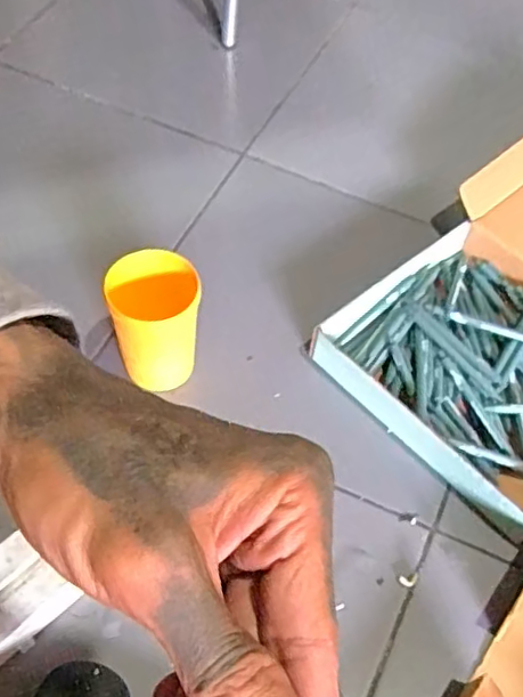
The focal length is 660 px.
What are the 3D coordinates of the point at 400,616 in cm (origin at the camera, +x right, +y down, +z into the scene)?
(13.0, 25.3, 58.3)

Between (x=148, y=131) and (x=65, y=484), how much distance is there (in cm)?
87.7

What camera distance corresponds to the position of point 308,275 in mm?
823

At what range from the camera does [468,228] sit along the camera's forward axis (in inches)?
32.62

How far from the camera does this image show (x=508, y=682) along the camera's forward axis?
21.43 inches

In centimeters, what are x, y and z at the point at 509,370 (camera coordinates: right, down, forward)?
(26.5, 3.2, 72.5)

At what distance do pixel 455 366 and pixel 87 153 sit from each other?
1.824 ft

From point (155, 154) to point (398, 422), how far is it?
1.619 ft

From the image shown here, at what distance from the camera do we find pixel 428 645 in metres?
0.571

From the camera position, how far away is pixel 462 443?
0.663 metres

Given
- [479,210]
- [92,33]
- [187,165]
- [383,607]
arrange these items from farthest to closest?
[92,33], [187,165], [479,210], [383,607]

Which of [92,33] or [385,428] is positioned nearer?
[385,428]

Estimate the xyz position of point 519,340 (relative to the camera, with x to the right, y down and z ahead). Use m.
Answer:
(0.278, 0.002, 0.741)

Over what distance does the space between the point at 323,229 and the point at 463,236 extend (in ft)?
0.541

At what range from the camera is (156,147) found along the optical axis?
951mm

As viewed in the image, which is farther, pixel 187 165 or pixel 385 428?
pixel 187 165

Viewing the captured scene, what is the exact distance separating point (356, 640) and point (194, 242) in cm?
51.5

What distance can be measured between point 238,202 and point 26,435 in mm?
761

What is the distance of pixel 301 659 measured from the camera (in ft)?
0.514

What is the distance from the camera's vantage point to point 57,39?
1082mm

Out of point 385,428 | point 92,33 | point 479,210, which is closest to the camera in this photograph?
point 385,428

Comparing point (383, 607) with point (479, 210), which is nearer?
point (383, 607)

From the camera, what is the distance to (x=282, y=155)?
93.6 centimetres
